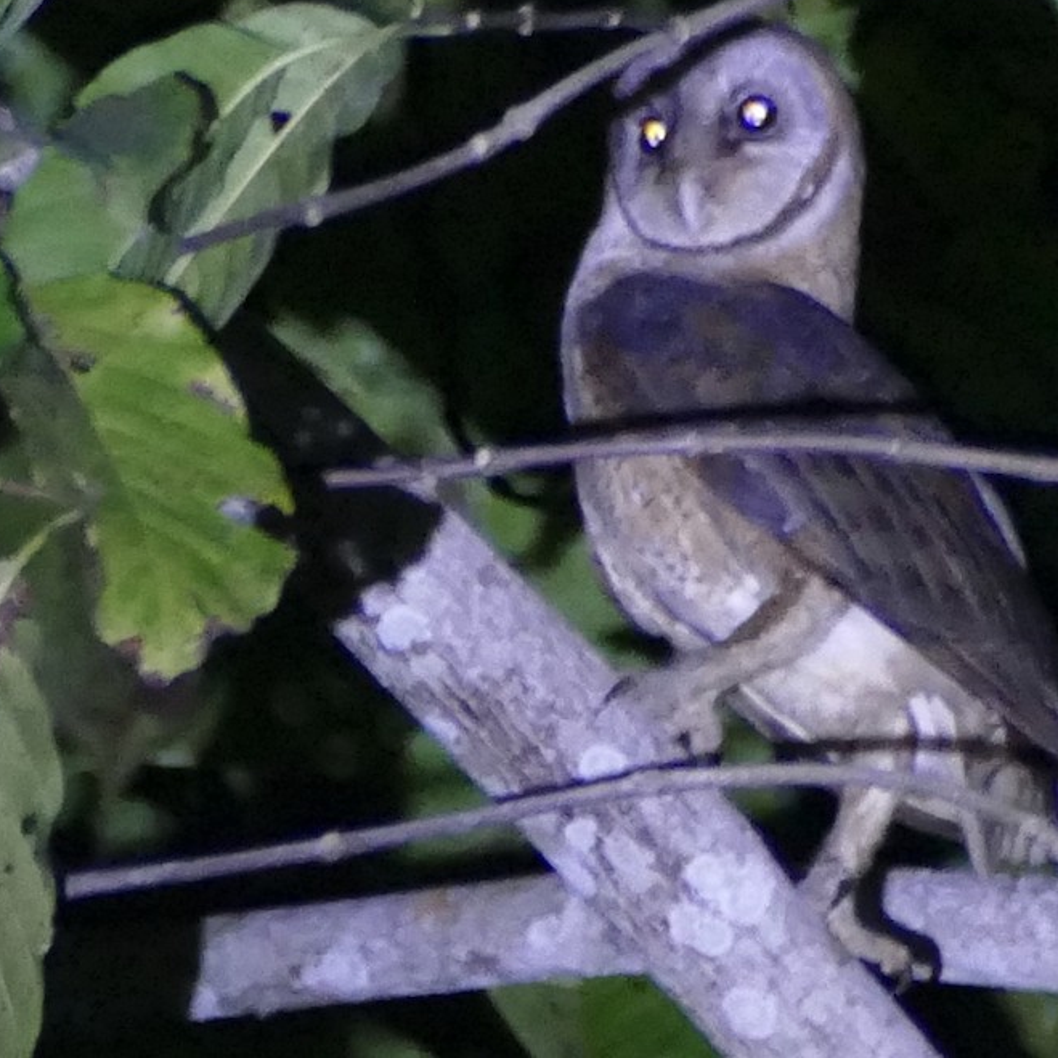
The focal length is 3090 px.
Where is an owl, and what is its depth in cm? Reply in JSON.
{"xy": [793, 527], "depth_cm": 85.6}
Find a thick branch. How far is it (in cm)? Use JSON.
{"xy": [583, 941], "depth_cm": 83.4}
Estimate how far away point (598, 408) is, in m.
0.889
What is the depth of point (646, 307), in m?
0.910
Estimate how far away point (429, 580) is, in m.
0.745
